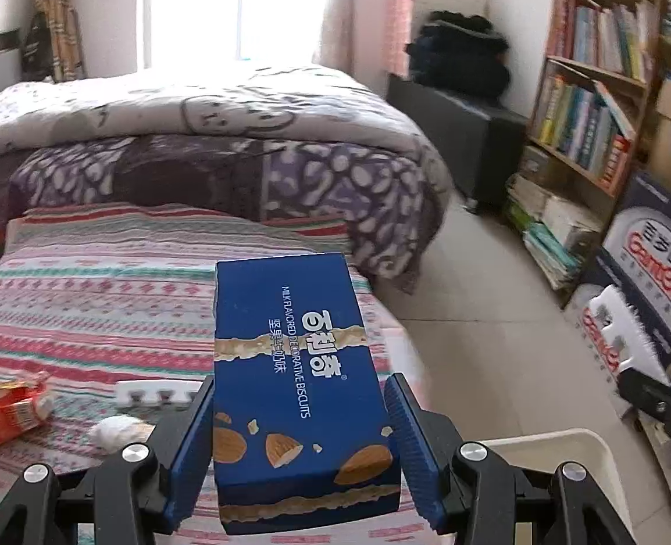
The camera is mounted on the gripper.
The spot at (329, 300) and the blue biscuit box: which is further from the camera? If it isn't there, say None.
The spot at (329, 300)

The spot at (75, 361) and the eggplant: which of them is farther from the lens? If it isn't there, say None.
None

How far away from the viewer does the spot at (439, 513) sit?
~61 mm

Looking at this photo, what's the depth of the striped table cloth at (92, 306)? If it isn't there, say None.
~345 mm

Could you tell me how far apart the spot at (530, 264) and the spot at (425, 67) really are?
~1096 mm

